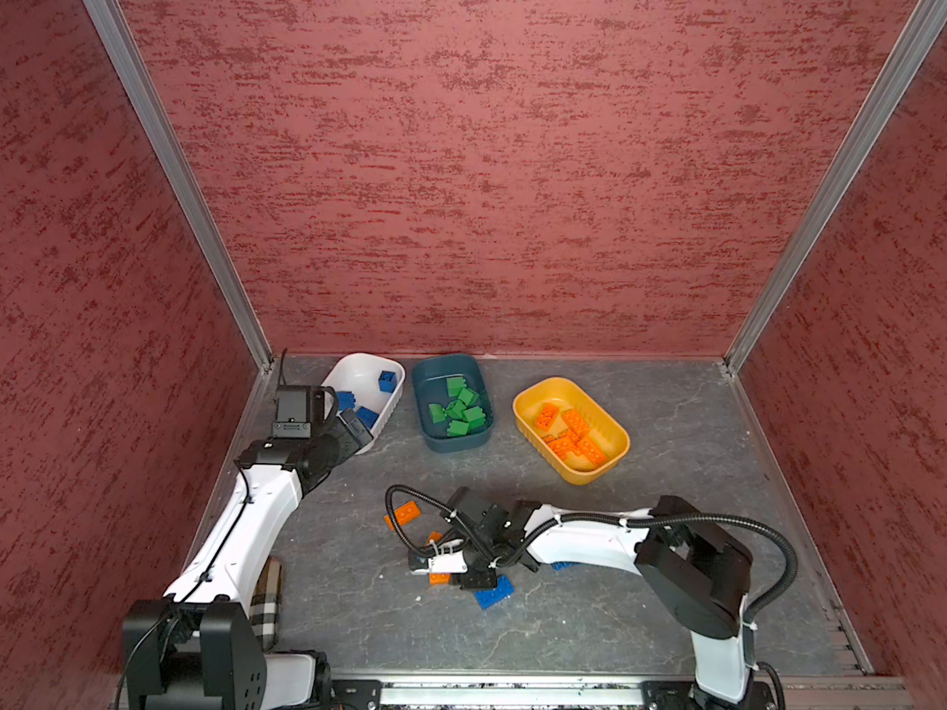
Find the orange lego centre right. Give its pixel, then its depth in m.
(565, 449), 1.045 m
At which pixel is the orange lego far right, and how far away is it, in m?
(581, 427), 1.080 m
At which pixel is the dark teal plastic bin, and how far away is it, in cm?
(456, 413), 110.4 cm
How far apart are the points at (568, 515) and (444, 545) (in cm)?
25.3
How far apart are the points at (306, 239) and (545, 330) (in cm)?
57.3
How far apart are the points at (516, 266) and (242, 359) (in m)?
0.69
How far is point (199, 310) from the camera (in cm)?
100.6
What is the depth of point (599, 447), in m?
1.06
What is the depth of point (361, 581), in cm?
88.7
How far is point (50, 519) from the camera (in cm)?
65.3
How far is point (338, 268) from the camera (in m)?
1.07
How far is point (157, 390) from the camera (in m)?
0.87
